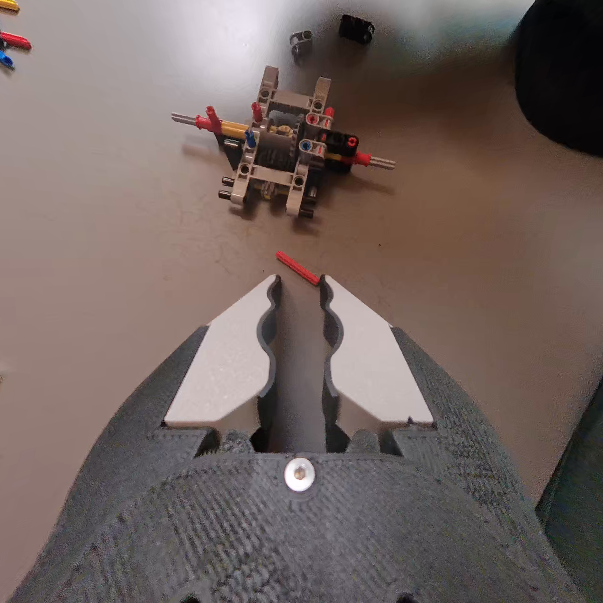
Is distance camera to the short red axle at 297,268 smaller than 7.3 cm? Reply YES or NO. NO
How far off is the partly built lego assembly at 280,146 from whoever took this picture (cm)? approximately 14.5 cm
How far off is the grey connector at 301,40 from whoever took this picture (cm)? approximately 16.5 cm
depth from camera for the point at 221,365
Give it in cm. approximately 7.9 cm
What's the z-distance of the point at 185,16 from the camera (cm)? approximately 17.2 cm
